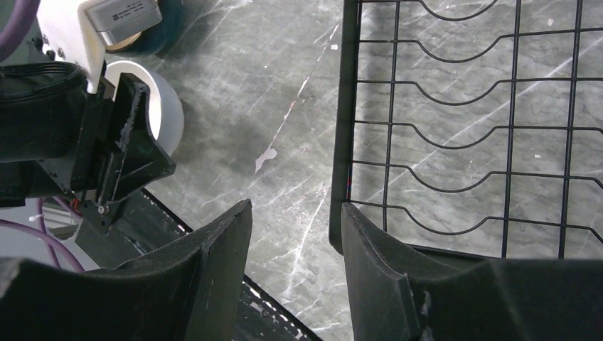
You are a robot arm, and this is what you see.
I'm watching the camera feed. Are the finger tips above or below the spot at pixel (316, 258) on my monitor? above
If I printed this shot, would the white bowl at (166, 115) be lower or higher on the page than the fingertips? higher
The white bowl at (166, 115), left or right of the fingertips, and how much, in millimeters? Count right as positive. -133
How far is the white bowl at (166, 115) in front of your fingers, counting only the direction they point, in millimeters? 153
